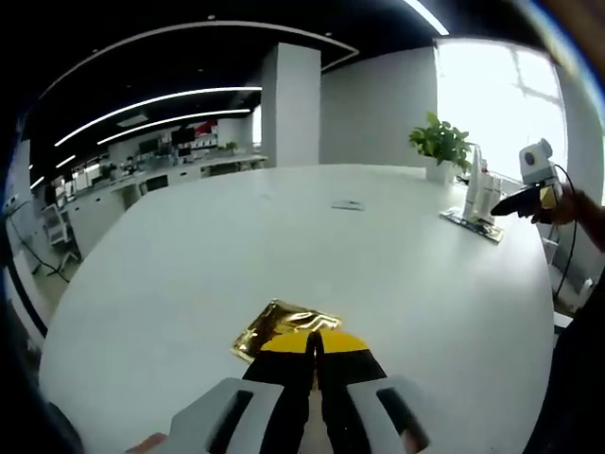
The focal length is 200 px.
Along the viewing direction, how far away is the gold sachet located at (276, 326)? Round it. 0.14 m.
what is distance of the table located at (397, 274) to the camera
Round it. 0.20 m.
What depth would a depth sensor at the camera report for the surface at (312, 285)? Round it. 0.19 m.
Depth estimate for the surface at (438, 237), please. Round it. 0.28 m.
